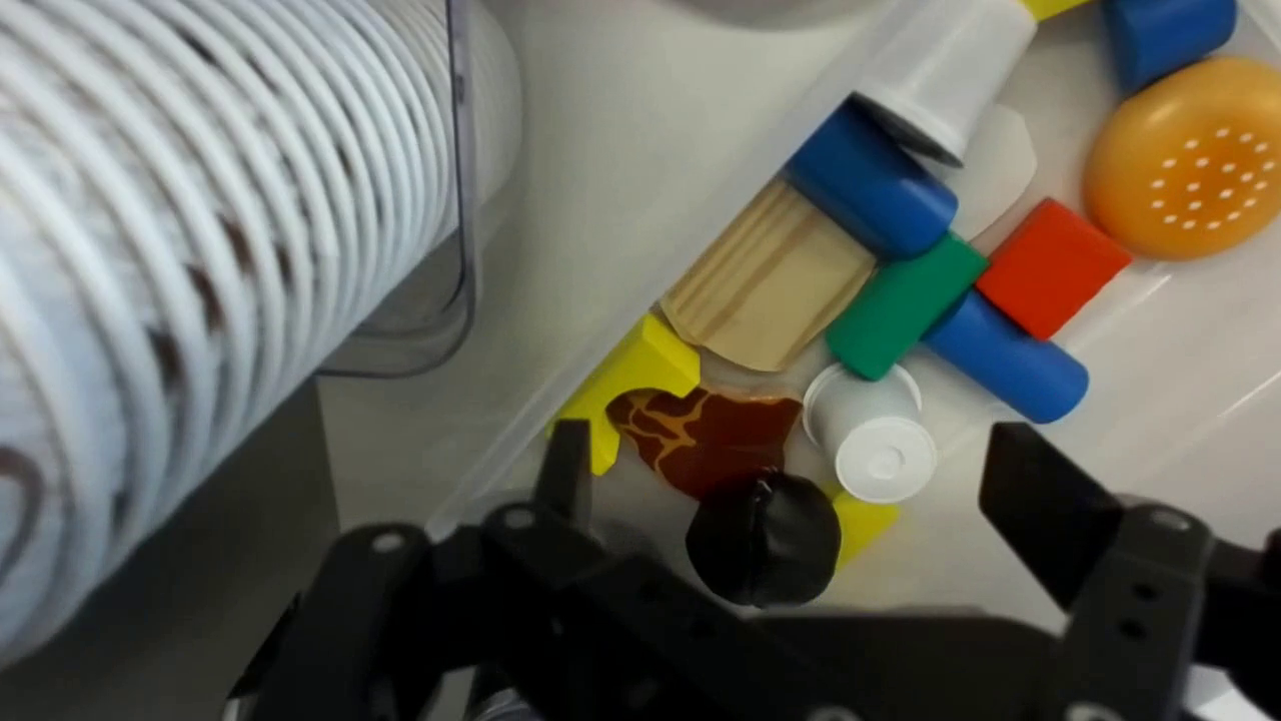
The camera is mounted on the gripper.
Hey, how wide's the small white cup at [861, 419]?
around 38 millimetres

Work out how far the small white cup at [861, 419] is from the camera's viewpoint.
around 277 millimetres

